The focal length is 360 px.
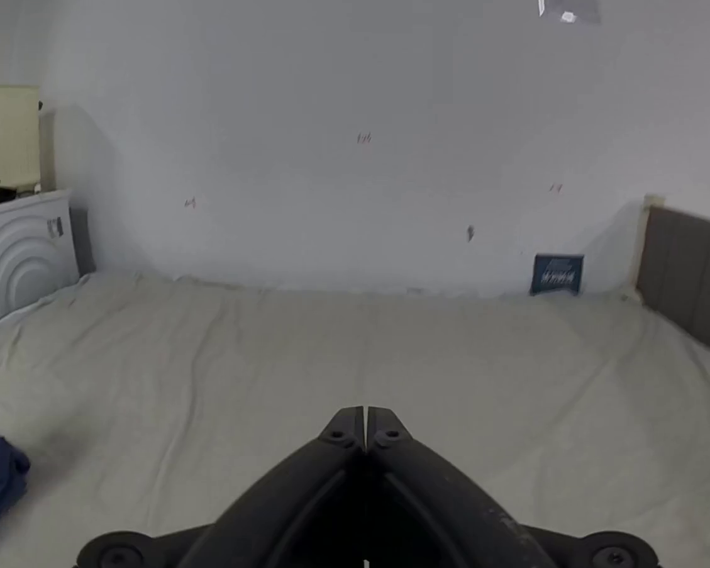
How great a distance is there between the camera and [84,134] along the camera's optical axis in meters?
1.211

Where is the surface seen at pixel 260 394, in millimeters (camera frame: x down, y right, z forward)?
(193, -166, 595)

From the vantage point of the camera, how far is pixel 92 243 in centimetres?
137.0

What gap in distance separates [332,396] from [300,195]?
73.0 cm

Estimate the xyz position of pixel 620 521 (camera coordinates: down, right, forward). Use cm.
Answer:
(30.0, 31.5, 29.3)

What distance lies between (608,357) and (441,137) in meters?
0.763

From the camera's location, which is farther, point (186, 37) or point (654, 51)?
point (186, 37)

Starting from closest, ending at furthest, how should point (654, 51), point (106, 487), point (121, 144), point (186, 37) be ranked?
1. point (106, 487)
2. point (654, 51)
3. point (186, 37)
4. point (121, 144)

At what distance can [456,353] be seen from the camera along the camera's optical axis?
0.721m

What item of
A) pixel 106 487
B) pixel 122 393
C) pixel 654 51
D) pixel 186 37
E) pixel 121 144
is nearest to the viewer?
pixel 106 487

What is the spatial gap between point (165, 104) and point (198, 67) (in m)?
0.194

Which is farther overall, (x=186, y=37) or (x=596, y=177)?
(x=186, y=37)

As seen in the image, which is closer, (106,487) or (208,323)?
(106,487)

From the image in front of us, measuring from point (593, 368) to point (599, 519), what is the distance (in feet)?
1.187

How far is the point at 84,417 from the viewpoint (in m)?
0.477

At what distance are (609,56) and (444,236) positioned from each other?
2.754 ft

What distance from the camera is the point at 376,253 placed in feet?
3.763

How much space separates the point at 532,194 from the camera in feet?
3.283

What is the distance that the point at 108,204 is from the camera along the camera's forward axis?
129.0 cm

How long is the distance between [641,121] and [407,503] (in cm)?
133.9

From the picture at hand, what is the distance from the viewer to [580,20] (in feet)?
2.537

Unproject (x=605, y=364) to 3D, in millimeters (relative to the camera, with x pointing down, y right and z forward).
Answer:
(174, 505, 598)

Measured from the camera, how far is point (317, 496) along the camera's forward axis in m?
0.069
